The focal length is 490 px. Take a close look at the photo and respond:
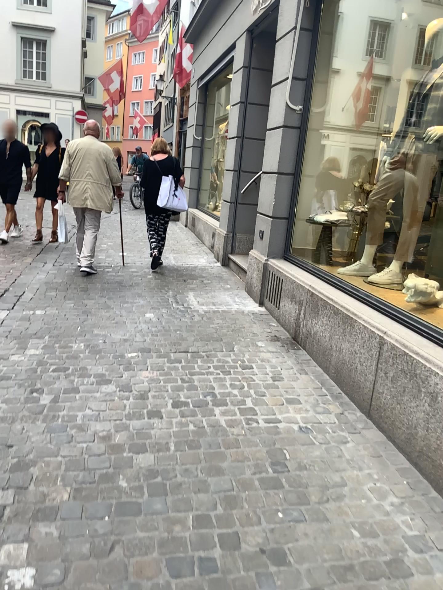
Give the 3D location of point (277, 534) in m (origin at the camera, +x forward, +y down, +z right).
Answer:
(1.85, 0.93, 0.21)

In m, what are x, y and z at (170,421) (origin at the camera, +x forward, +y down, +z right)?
(2.57, 0.70, -0.26)

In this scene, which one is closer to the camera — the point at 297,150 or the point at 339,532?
the point at 339,532

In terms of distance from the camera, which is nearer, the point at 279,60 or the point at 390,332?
the point at 390,332

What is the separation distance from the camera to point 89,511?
6.19 feet

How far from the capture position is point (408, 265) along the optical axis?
3.66 m

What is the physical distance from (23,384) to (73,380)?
11.2 inches

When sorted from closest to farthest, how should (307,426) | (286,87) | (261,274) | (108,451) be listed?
(108,451), (307,426), (286,87), (261,274)

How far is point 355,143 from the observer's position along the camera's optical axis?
4668 millimetres

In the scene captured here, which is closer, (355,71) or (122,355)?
(122,355)

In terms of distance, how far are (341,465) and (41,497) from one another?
133 centimetres

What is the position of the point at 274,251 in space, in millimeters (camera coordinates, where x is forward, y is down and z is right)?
(4770, -364, 525)

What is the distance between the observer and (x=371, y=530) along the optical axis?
6.25 ft

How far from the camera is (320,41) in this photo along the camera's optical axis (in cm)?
434

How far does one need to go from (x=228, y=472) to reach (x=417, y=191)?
2.41 meters

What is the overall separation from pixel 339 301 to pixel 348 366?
0.46 metres

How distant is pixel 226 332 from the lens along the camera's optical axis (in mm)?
4008

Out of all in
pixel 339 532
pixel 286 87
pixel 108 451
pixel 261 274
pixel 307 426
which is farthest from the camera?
pixel 261 274

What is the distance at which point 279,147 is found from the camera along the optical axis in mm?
4492

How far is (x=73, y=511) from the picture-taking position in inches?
74.1

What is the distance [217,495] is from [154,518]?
11.3 inches

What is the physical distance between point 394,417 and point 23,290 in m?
3.57

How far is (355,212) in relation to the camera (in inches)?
187
